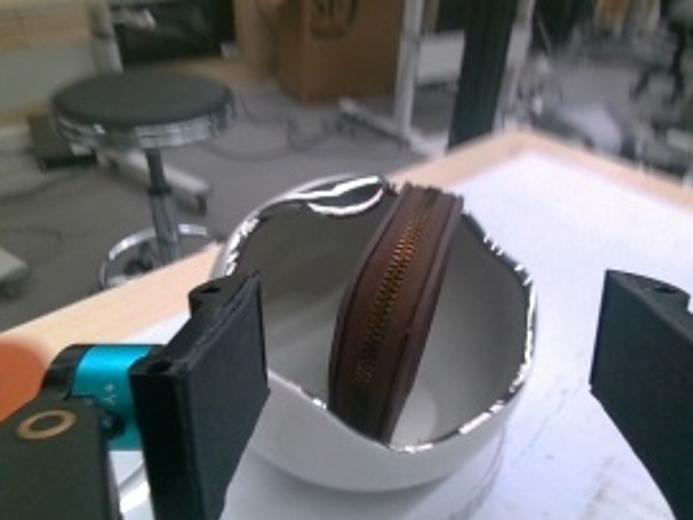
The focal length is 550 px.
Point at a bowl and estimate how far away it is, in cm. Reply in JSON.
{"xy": [408, 467], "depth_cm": 19.2}
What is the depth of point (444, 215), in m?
0.205
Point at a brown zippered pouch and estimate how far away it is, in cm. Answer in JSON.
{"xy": [391, 312], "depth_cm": 18.0}
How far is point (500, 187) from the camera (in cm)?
51.7
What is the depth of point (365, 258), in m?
0.188
